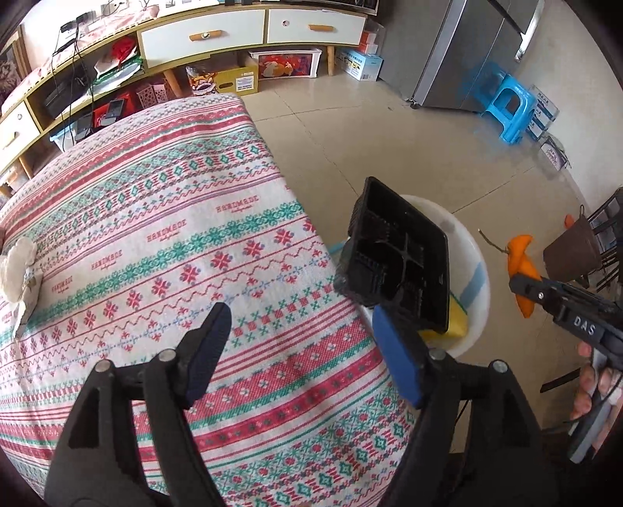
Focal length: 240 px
Length of the straight line joining the spot at column 252, row 394 and the spot at column 471, row 358 in cm? -> 63
Length of the straight line joining the spot at column 278, row 317 and the spot at column 381, row 424 in cm? -> 12
Length of the straight line joining the spot at column 159, row 114 and the spot at column 196, row 224 in cm? -> 21
Quick one: depth of the spot at column 159, row 114 in cm? -> 26
The spot at column 196, row 224 — depth in cm? -> 20
What is the distance between the camera and the spot at column 333, row 122 in cm? -> 81
Under 10 centimetres from the camera, the spot at column 278, row 317? -> no
Now determine: the spot at column 381, row 424 or the spot at column 471, row 358, which is farther from the camera? -> spot at column 471, row 358
